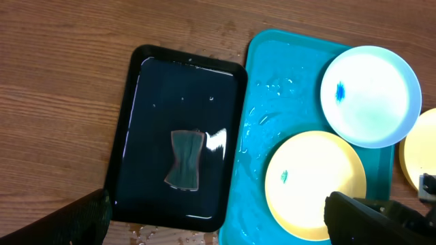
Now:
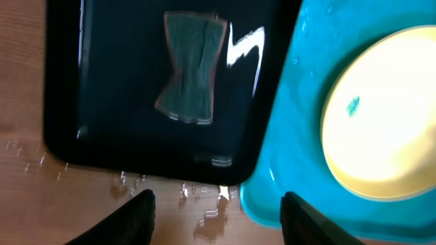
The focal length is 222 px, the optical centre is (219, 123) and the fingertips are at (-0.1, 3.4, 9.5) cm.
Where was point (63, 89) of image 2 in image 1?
[112, 174]
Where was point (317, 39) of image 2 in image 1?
[256, 138]
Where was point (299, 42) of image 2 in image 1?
[246, 140]
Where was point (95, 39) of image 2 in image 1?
[132, 147]
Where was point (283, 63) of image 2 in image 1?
[234, 153]
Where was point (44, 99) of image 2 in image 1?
[104, 183]
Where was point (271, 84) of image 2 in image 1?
[230, 164]
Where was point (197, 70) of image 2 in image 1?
[188, 159]
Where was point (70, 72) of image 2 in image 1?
[117, 165]
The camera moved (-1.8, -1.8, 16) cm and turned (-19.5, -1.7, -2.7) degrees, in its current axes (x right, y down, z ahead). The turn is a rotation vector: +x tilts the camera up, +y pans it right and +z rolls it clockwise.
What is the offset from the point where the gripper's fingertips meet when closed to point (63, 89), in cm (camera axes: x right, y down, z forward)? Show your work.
In image 1: (112, 174)
Lens distortion: small
With the camera's turn undone = (112, 174) rotated by (19.5, 1.7, 2.7) degrees = (121, 93)
Parallax in x = 121 - 63 = 58 px
Pixels from centre = 121 - 219 = -98 px
Depth = (focal length · move right - pixels from centre · move ahead) / parallax = (222 · (-1.8) - (-98) · 16) / 58 = (-399.6 - (-1568)) / 58 = 1168.4 / 58 = 20.1 cm
Right of the camera = (x - centre x) · depth / focal length = (63 - 219) · 20.1 / 222 = -14.1 cm
Down from the camera = (y - centre y) · depth / focal length = (89 - 123) · 20.1 / 222 = -3.1 cm
From the fingertips = (right, down, depth) - fingertips = (-14.1, -3.1, 20.1) - (-0.1, 3.4, 9.5) = (-14.0, -6.5, 10.6) cm
Between the fingers? no
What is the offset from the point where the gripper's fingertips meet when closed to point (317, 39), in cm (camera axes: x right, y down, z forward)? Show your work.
In image 1: (256, 138)
Lens distortion: small
With the camera's turn undone = (256, 138) rotated by (19.5, 1.7, 2.7) degrees = (265, 63)
Parallax in x = 265 - 317 = -52 px
Pixels from centre = 265 - 219 = 46 px
Depth = (focal length · move right - pixels from centre · move ahead) / parallax = (222 · (-1.8) - 46 · 16) / (-52) = (-399.6 - 736) / (-52) = -1135.6 / (-52) = 21.8 cm
Right of the camera ≈ 9.8 cm
Down from the camera ≈ -8.4 cm
From the fingertips = (right, down, depth) - fingertips = (9.8, -8.4, 21.8) - (-0.1, 3.4, 9.5) = (9.9, -11.8, 12.3) cm
Between the fingers? no
